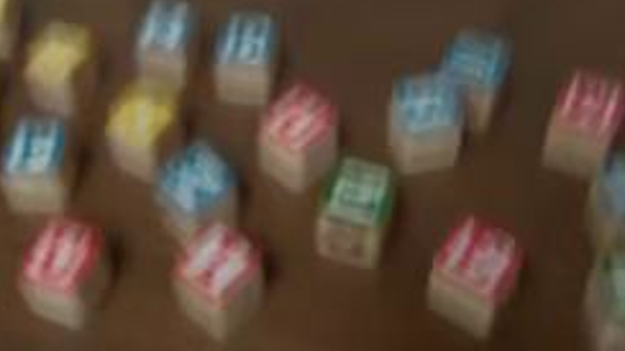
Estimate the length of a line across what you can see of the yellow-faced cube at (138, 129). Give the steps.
Physical size ≈ 3.9 cm
Edges: (108, 129), (180, 129)
Size in pixels = 180 − 108 = 72 px
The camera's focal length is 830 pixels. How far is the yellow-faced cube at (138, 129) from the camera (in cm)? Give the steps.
Depth = focal length × physical size ÷ size in pixels = 830 × 3.9 ÷ 72 = 45.0 cm
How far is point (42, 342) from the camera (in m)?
0.396
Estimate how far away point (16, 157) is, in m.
0.443
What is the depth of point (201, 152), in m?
0.428
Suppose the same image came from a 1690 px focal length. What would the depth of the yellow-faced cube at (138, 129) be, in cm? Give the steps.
Depth = focal length × physical size ÷ size in pixels = 1690 × 3.9 ÷ 72 = 91.5 cm
